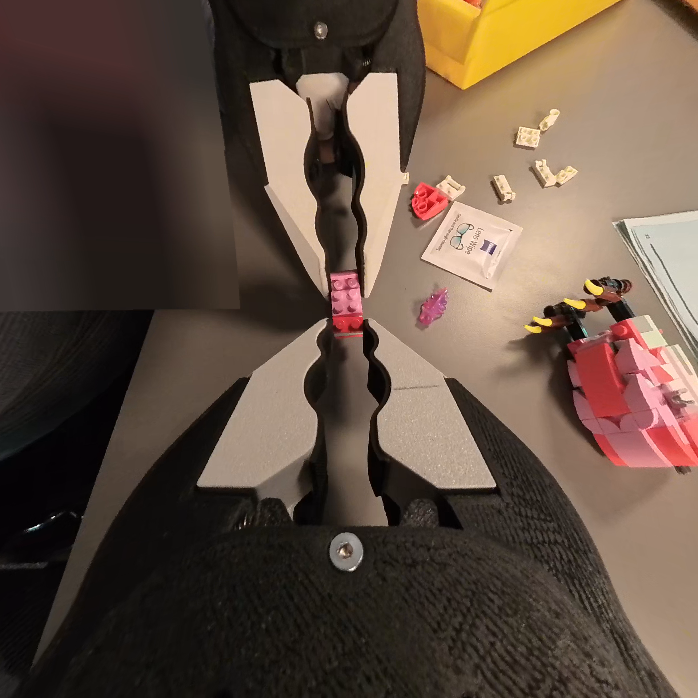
Q1. Guess how far the yellow plastic box at column 502, row 41 is from the lens. Answer in a sentence.
A1. The camera is separated from the yellow plastic box at column 502, row 41 by 23.2 centimetres.

Q2. What is the distance between the camera and the spot at pixel column 429, row 178? Answer in a sentence.
A2. The distance between the lens and the spot at pixel column 429, row 178 is 22.0 centimetres.

Q3. What's the range from the camera to the spot at pixel column 289, row 226? Answer in a sentence.
A3. The z-distance from the camera to the spot at pixel column 289, row 226 is 14.8 centimetres.

Q4. Give me the depth of the spot at pixel column 57, row 413. Answer in a sentence.
A4. The spot at pixel column 57, row 413 sits 22.5 centimetres from the camera.

Q5. Let me check the distance from the spot at pixel column 547, row 406 to the yellow plastic box at column 502, row 41. Answer in a sentence.
A5. The yellow plastic box at column 502, row 41 lies at a distance from the spot at pixel column 547, row 406 of about 28.4 centimetres.

Q6. So how far away from us is the spot at pixel column 547, row 406 in this picture? Answer in a sentence.
A6. The depth at the spot at pixel column 547, row 406 is 15.9 centimetres.

Q7. Where along the depth axis is the spot at pixel column 402, row 339, counting from the camera? Answer in a sentence.
A7. The spot at pixel column 402, row 339 sits 17.4 centimetres from the camera.

Q8. What's the length of the vector from the spot at pixel column 289, row 226 to the spot at pixel column 370, row 50? Answer in a sentence.
A8. The spot at pixel column 289, row 226 and the spot at pixel column 370, row 50 sit about 8.6 centimetres from each other.

